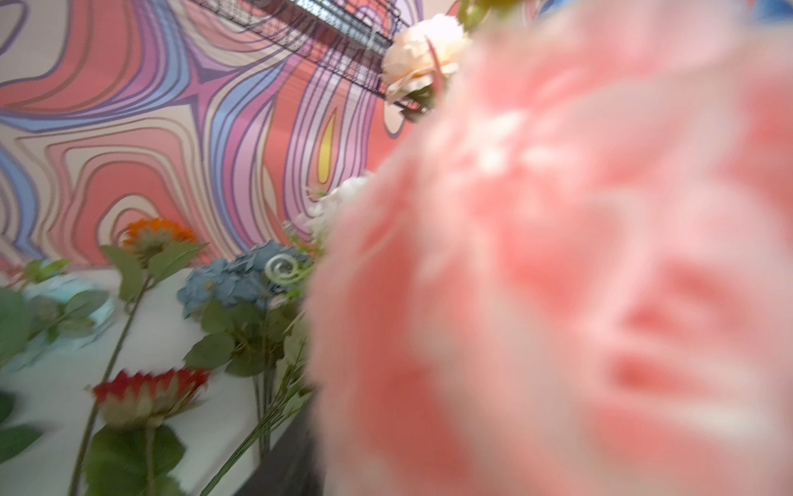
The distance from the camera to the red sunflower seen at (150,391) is 0.257 m.
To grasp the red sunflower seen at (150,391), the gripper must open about 0.040 m.
